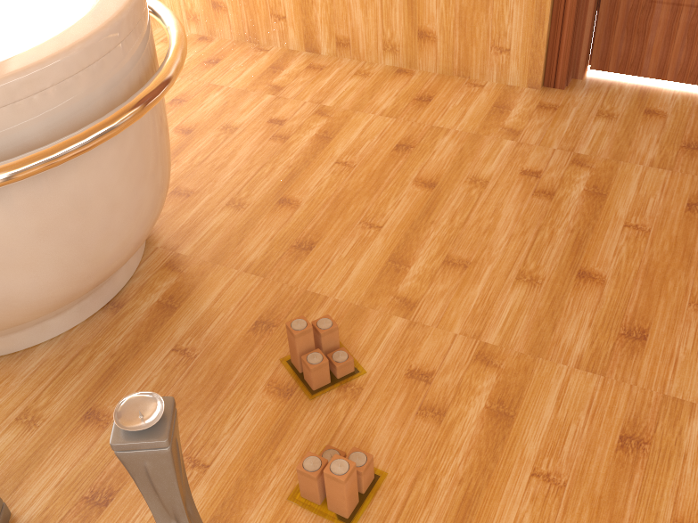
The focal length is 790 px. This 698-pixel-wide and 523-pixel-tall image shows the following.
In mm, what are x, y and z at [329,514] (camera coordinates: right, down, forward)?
(-36, 466, 1440)

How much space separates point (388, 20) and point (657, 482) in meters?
1.81

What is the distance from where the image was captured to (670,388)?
1631 mm

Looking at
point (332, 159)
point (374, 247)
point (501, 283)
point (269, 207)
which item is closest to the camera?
point (501, 283)

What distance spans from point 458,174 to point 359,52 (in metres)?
0.80

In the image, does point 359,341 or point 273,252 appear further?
point 273,252

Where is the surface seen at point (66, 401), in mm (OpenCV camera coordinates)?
(-611, 302, 1689)

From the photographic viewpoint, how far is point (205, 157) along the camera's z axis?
2.42m

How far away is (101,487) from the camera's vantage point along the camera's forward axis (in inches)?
59.6

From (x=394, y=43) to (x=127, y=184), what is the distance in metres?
1.40

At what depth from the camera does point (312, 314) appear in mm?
1859

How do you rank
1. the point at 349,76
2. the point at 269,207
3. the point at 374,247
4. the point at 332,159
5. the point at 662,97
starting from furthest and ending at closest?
the point at 349,76
the point at 662,97
the point at 332,159
the point at 269,207
the point at 374,247

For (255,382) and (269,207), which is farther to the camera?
(269,207)

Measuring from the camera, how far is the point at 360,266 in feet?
6.50

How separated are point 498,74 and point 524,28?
0.60ft

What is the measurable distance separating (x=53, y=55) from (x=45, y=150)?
6.7 inches

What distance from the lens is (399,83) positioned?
2715 millimetres

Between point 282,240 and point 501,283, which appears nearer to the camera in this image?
point 501,283

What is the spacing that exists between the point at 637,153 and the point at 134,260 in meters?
1.44

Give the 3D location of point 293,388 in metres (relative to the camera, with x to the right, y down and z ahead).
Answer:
(-0.12, 0.27, 1.68)

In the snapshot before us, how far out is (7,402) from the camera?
170 centimetres

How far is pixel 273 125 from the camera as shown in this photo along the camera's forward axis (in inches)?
100

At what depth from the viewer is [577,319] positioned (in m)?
1.80
